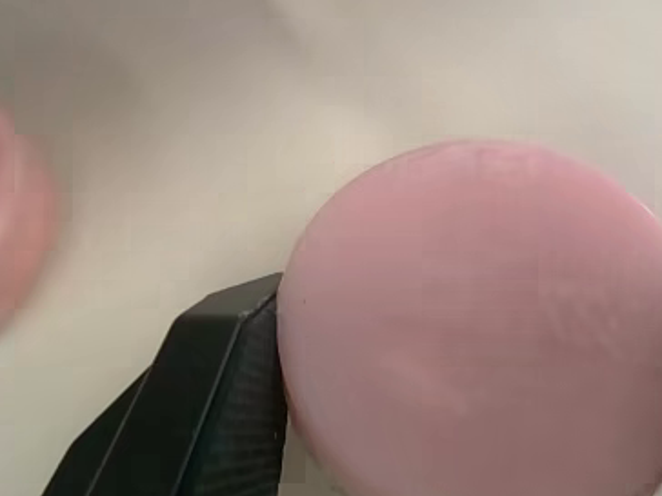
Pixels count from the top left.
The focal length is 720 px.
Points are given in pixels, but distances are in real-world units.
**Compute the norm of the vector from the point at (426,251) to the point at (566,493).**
About 3.0 centimetres, straight-line.

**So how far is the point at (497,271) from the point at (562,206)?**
roughly 1.2 centimetres

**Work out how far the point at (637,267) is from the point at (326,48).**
8.3 centimetres

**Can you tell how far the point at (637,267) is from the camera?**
7.9 centimetres or so.

